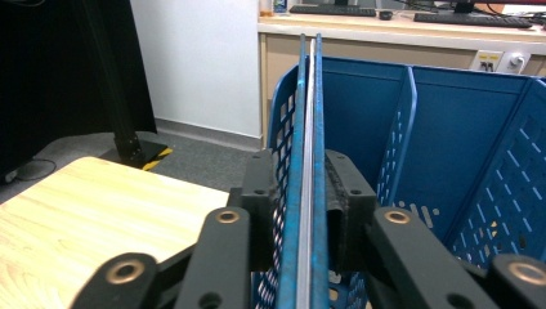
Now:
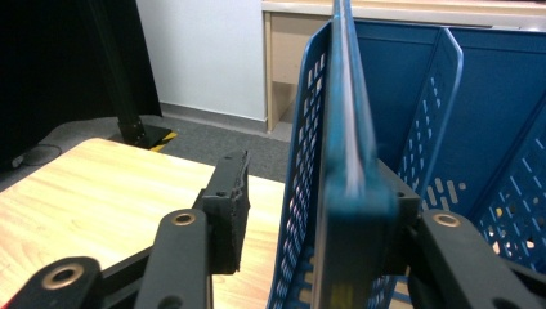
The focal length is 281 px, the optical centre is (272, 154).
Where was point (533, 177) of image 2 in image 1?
[494, 205]
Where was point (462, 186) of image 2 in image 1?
[436, 211]
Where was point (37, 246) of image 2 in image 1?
[23, 267]
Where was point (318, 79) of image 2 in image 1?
[292, 112]
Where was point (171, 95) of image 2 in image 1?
[168, 112]
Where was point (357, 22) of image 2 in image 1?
[332, 59]
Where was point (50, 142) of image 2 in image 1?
[46, 156]
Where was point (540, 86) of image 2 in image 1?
[498, 122]
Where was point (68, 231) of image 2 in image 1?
[55, 251]
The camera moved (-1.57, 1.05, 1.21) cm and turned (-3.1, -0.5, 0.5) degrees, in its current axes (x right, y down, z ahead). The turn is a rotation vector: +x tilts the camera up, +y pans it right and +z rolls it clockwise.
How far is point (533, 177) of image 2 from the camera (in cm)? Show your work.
Match in image 1: (494, 205)
Lens distortion: small
With the camera's turn undone = (494, 205) rotated by (3.1, 0.5, -0.5) degrees = (497, 188)
Parallax in x = 497 − 533 = -36 px
Pixels from centre = 497 − 272 = 225 px
Depth = (focal length × move right − pixels from centre × move ahead) / parallax = (281 × (-1.57) − 225 × 1.21) / (-36) = (-441.17 − 272.25) / (-36) = -713.42 / (-36) = 19.8 cm
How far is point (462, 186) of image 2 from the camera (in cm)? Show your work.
Match in image 1: (436, 211)
Lens distortion: small
With the camera's turn undone = (436, 211) rotated by (3.1, 0.5, -0.5) degrees = (438, 194)
Parallax in x = 438 − 462 = -24 px
Pixels from centre = 438 − 272 = 166 px
Depth = (focal length × move right − pixels from centre × move ahead) / parallax = (281 × (-1.57) − 166 × 1.21) / (-24) = (-441.17 − 200.86) / (-24) = -642.03 / (-24) = 26.8 cm
